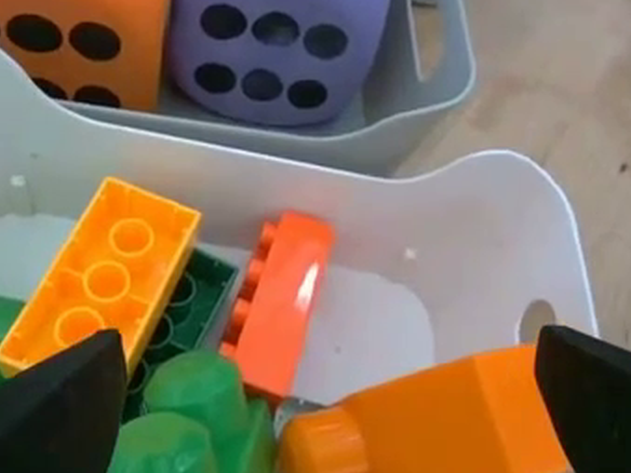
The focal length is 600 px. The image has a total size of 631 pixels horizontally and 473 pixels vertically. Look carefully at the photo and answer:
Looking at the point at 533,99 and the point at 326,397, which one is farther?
the point at 533,99

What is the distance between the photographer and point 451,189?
0.657 feet

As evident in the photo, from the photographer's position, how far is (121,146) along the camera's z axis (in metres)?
0.188

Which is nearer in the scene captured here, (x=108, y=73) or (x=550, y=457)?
(x=550, y=457)

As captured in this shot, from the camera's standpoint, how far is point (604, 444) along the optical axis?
0.091 m

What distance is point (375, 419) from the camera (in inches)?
6.53

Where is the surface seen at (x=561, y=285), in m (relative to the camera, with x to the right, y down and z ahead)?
(0.070, 0.014, 0.176)

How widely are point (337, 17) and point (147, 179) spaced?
0.289 ft

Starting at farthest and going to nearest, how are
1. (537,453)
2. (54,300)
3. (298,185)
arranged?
(298,185) → (54,300) → (537,453)

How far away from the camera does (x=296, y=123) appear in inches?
10.31

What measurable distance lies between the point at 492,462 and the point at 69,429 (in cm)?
10.1

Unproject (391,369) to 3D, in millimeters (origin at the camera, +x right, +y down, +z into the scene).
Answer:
(28, 50, 227)

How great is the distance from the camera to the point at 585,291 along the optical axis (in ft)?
0.546

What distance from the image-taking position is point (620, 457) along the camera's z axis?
0.087 metres

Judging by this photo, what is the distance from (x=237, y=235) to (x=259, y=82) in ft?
0.210

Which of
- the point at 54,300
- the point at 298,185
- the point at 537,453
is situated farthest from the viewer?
the point at 298,185

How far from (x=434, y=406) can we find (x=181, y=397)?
0.212ft

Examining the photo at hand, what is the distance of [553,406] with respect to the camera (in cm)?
10.4

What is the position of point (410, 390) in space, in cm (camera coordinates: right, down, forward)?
(2.4, 4.0, 15.8)

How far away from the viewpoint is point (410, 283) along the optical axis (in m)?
0.243

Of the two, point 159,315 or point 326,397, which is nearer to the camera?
point 159,315

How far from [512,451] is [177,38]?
0.576ft

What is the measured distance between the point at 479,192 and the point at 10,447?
0.163 meters
